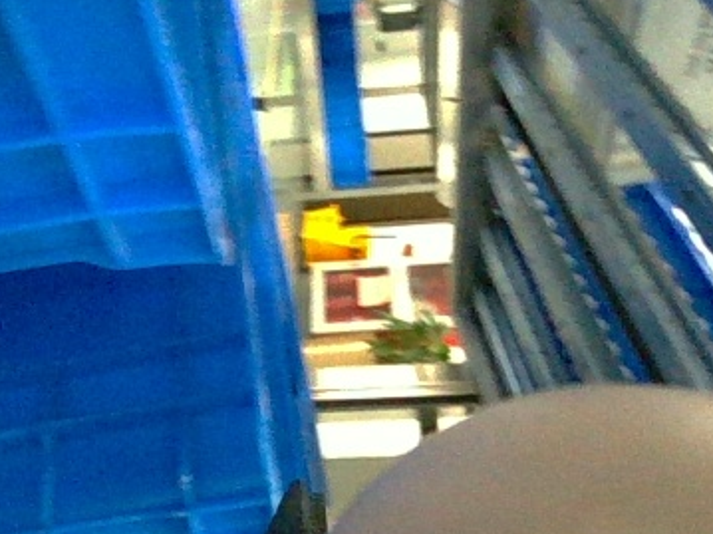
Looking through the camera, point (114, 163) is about 7.4 in away.
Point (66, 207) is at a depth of 7.6 in.
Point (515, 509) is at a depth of 2.8 in.
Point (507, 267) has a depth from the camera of 46.4 in.
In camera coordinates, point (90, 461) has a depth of 10.4 in.
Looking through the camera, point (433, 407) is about 51.6 in away.
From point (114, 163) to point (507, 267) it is 40.4 in.
